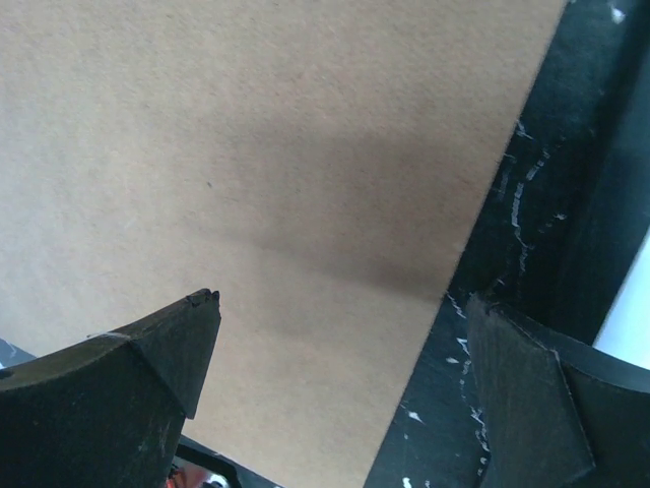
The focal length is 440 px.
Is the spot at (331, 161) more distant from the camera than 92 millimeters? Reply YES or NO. YES
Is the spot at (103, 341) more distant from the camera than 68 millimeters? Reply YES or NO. YES
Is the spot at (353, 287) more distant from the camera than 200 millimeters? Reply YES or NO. NO
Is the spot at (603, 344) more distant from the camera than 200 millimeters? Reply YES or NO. NO
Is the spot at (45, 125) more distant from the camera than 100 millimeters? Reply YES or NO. YES
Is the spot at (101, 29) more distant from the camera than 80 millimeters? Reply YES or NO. YES
